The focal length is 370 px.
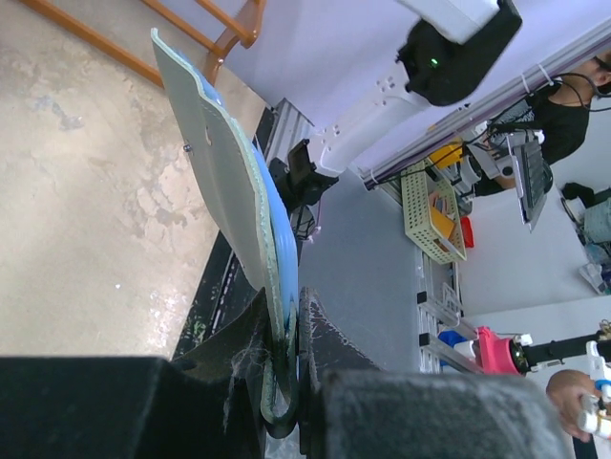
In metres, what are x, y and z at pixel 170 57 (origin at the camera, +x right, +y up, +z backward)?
(-0.055, 0.069, -0.145)

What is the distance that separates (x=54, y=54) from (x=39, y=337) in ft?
1.275

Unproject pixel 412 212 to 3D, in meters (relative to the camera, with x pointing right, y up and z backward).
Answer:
(0.288, 0.056, -1.042)

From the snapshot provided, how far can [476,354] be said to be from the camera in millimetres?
1019

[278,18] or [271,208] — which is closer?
[271,208]

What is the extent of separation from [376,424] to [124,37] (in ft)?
2.432

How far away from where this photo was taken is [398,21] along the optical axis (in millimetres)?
710

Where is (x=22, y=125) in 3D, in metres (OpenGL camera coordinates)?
(-0.350, 0.130, -0.445)

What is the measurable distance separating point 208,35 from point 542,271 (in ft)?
9.476

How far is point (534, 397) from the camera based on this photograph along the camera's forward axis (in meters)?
0.034

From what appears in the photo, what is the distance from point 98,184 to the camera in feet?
1.591

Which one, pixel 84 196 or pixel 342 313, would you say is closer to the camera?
pixel 84 196

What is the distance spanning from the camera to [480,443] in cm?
3.2

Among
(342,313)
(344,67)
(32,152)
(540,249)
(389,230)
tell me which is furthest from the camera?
(540,249)

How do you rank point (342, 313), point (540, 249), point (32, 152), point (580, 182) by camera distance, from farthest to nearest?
1. point (580, 182)
2. point (540, 249)
3. point (342, 313)
4. point (32, 152)

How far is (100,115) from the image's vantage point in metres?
0.525

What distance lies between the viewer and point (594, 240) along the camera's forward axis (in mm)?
2729

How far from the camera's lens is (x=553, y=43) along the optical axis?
0.704 metres

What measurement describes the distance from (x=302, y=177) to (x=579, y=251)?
284.6 cm

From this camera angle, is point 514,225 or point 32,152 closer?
point 32,152

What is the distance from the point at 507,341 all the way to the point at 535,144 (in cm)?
53.5

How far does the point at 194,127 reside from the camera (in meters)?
0.149

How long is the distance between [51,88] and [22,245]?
0.227 m
